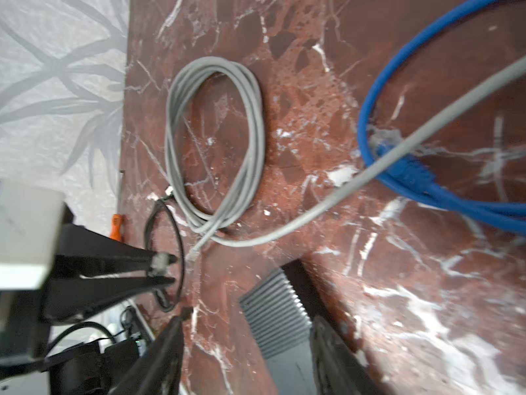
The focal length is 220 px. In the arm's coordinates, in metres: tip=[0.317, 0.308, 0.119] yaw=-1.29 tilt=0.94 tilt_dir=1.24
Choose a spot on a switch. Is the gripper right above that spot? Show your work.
Switch: at (272, 313)
Going straight down, the gripper lands at: (348, 272)
Error right in the picture ≈ -0.049 m
Error up in the picture ≈ -0.036 m
Picture right, in the arm's axes = (cos(yaw), sin(yaw)) = (cos(-1.29), sin(-1.29)) = (0.277, -0.961)
Picture up, in the arm's axes = (-sin(yaw), cos(yaw)) = (0.961, 0.277)
Move = error right * picture right + error up * picture up = -0.049 * (0.277, -0.961) + (-0.036) * (0.961, 0.277) = (-0.048, 0.037) m
Target = tip + move = (0.317, 0.308) + (-0.048, 0.037) = (0.269, 0.345) m
Distance to move = sqrt((-0.048)^2 + 0.037^2) = 0.061 m
Lined up (within 0.02 m)? 0.061 >= 0.02, so no
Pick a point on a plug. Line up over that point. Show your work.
Plug: at (159, 261)
Going straight down, the gripper lands at: (348, 272)
Error right in the picture ≈ -0.102 m
Error up in the picture ≈ 0.006 m
Picture right, in the arm's axes = (cos(yaw), sin(yaw)) = (cos(-1.29), sin(-1.29)) = (0.277, -0.961)
Picture up, in the arm's axes = (-sin(yaw), cos(yaw)) = (0.961, 0.277)
Move = error right * picture right + error up * picture up = -0.102 * (0.277, -0.961) + 0.006 * (0.961, 0.277) = (-0.022, 0.100) m
Target = tip + move = (0.317, 0.308) + (-0.022, 0.100) = (0.295, 0.408) m
Distance to move = sqrt((-0.022)^2 + 0.100^2) = 0.102 m
Already lined up (within 0.02 m)? 0.102 >= 0.02, so no
